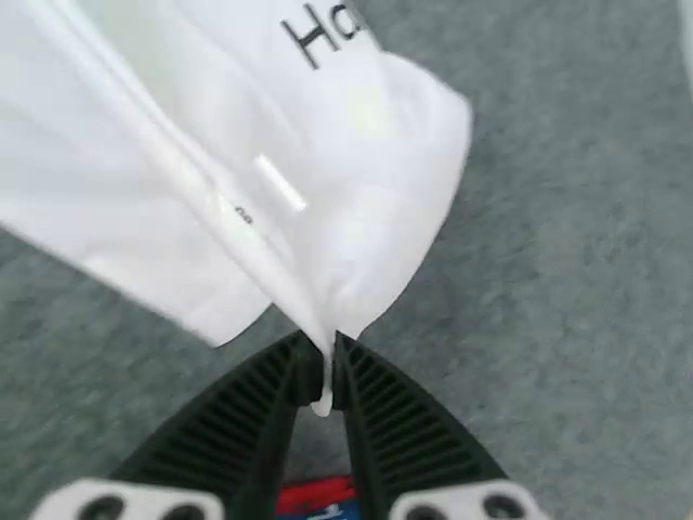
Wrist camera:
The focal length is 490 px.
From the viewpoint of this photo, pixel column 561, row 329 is 29.9 centimetres away.
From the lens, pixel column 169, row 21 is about 16.5 centimetres away.
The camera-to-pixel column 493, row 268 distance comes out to 26.6 centimetres.
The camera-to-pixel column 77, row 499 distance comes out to 6.9 centimetres.
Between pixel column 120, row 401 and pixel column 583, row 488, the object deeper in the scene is pixel column 583, row 488.
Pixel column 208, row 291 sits 19.8 centimetres from the camera.
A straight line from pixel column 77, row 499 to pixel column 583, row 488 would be 36.8 centimetres long.
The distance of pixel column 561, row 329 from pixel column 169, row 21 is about 26.2 centimetres.
